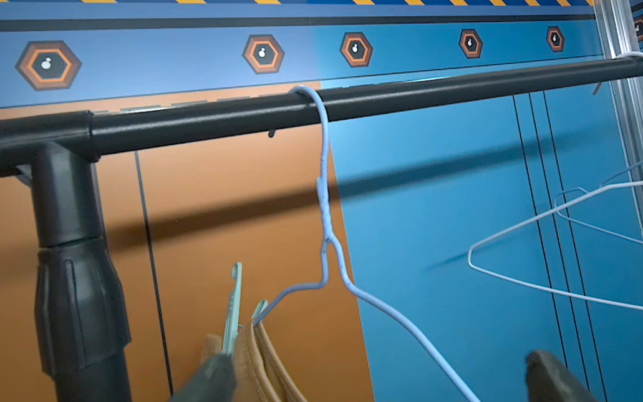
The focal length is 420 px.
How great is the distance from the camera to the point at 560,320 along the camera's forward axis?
63.6cm

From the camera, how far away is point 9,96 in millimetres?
401

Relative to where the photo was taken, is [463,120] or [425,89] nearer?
[425,89]

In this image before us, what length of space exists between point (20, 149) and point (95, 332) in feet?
0.262

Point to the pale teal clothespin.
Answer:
(234,300)

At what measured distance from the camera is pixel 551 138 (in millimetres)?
642

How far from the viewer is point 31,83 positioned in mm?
406

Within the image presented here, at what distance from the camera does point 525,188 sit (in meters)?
0.618

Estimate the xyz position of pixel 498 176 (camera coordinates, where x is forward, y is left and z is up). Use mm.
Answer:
(599, -268, 35)

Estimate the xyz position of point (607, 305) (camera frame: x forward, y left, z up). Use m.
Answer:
(0.677, -0.489, -0.166)

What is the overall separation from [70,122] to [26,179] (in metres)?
0.029

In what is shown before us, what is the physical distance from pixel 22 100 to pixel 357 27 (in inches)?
13.78

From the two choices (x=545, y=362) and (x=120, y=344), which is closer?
(x=545, y=362)

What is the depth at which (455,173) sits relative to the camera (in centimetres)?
57.1

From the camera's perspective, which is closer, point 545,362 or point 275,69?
point 545,362

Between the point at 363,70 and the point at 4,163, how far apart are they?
0.398 metres

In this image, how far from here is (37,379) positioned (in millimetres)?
413

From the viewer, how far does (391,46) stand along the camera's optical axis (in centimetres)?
53.5
